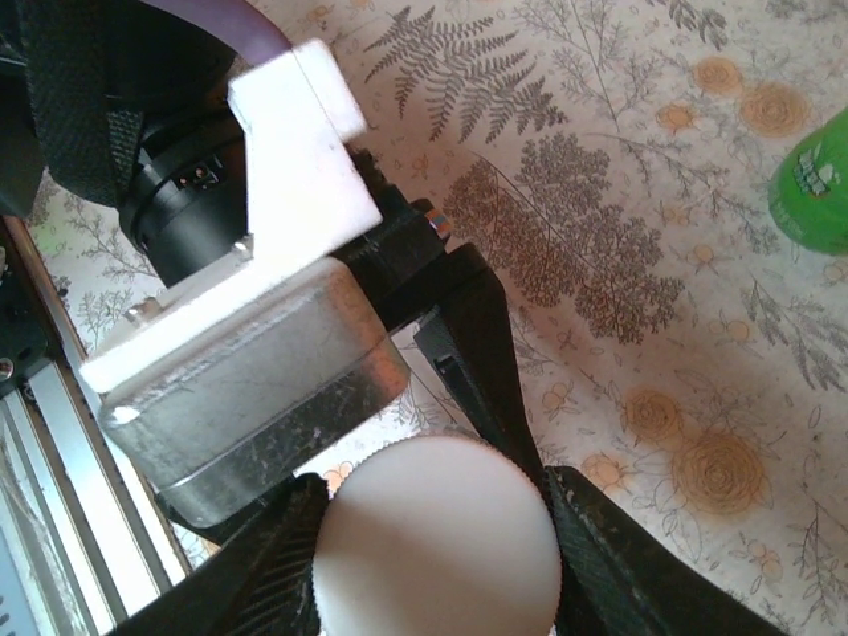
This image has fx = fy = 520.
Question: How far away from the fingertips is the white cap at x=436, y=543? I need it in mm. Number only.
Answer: 15

